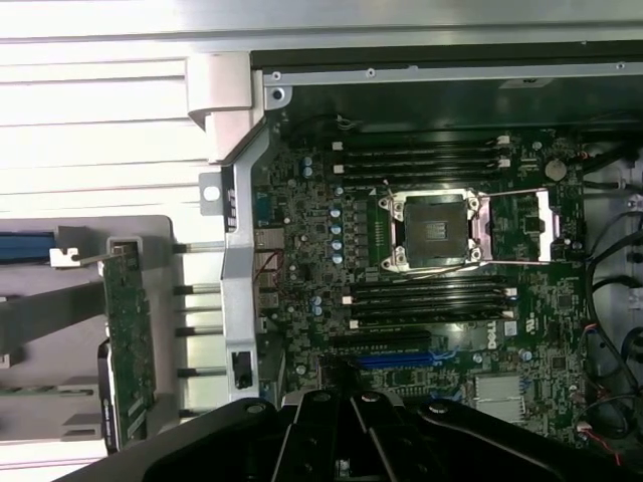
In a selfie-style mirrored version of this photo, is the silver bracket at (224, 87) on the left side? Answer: no
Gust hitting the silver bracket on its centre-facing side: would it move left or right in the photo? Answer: left
